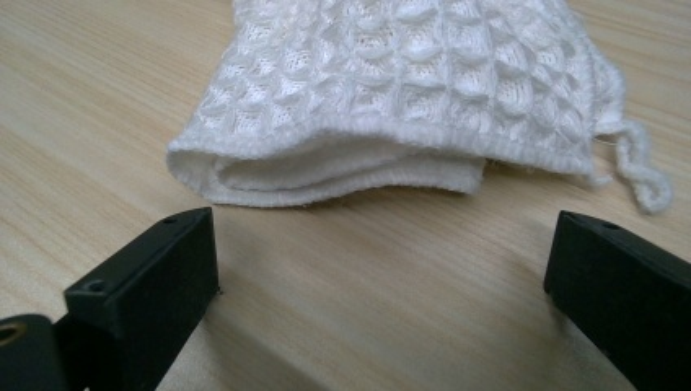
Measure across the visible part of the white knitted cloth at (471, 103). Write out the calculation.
True size ≈ 13.4 cm
Opposite edges: (203, 100), (622, 106)
Size in pixels = sqrt((622 - 203)^2 + (106 - 100)^2) = 419 px
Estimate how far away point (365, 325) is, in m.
0.091
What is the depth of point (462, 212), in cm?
10.7
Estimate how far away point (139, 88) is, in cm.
13.1
